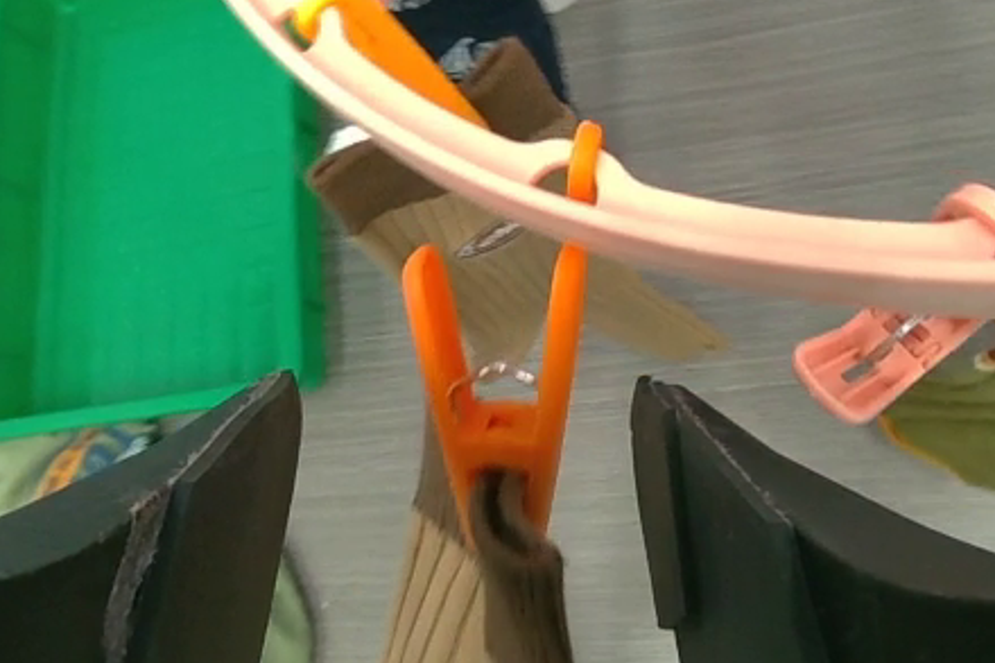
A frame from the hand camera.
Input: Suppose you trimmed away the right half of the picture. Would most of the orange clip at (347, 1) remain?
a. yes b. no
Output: a.
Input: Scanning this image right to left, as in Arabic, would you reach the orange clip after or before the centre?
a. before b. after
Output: b.
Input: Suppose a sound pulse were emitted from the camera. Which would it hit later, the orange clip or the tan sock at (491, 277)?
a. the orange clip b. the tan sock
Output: b.
